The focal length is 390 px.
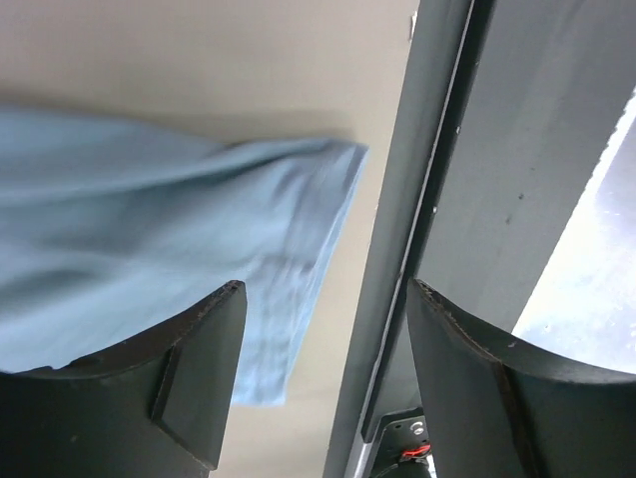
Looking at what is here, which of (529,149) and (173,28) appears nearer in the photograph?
(173,28)

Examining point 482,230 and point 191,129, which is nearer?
point 191,129

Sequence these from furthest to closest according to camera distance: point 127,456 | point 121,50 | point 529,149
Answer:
point 529,149
point 121,50
point 127,456

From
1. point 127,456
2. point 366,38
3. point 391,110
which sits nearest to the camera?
point 127,456

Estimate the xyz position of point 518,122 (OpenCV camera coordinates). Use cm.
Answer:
(12.1, -7.0, 23.2)

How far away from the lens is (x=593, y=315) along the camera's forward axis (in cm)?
37.3

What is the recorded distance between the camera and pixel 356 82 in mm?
197

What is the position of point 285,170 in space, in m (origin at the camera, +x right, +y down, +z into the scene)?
(-0.018, -0.037, 0.214)

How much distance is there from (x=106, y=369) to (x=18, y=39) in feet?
0.509

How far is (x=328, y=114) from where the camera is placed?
0.665ft

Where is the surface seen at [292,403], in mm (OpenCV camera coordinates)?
(-22, 141, 334)

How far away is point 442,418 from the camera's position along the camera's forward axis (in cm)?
10.3

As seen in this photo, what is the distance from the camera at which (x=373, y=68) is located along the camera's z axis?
0.195 metres

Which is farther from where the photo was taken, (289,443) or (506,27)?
(289,443)

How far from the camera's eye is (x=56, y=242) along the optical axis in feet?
0.665

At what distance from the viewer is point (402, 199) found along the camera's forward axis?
24.5 centimetres

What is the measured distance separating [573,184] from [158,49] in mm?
271

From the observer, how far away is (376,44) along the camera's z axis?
18.9 centimetres

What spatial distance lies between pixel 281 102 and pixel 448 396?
152mm

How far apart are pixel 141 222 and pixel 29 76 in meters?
0.079

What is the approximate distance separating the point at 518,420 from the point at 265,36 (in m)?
0.175

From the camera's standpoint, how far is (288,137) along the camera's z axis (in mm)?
204

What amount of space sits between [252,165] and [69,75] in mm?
88
